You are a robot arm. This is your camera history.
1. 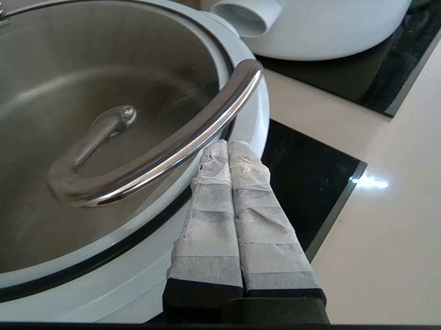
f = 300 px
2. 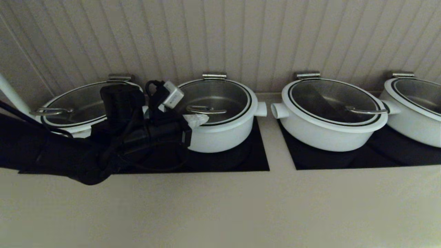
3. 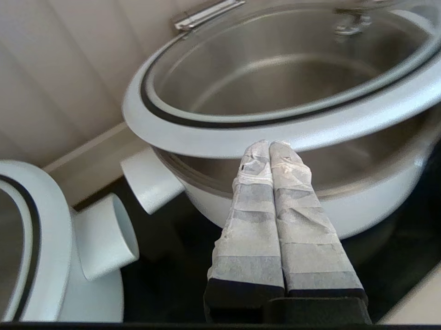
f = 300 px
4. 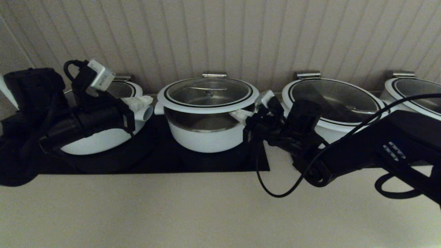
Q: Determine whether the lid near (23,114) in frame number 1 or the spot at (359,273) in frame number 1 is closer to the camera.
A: the spot at (359,273) in frame number 1
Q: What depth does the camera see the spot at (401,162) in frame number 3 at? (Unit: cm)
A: 22.2 cm
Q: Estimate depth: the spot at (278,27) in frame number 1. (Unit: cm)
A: 39.2 cm
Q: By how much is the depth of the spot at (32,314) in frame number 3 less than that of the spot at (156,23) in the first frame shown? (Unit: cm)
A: 10.1 cm
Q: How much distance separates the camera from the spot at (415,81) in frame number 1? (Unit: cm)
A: 41.1 cm
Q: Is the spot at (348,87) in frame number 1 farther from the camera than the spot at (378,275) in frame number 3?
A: yes
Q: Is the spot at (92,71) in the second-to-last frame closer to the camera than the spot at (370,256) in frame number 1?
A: no
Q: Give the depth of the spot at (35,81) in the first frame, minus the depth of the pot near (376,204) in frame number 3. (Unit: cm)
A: 7.4 cm
